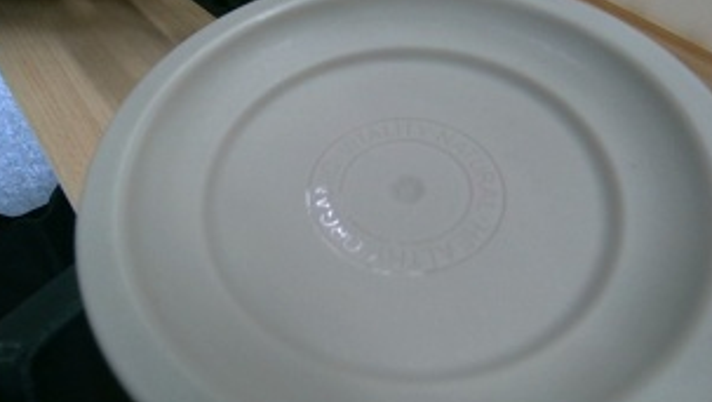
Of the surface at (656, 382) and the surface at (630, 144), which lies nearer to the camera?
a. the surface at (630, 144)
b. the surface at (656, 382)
b

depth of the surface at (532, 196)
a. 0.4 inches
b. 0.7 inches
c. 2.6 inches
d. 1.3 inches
c

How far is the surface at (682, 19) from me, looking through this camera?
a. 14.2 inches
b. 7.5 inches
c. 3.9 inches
b

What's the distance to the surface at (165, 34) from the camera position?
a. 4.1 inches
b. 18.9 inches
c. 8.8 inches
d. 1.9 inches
c

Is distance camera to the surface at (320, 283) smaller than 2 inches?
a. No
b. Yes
a

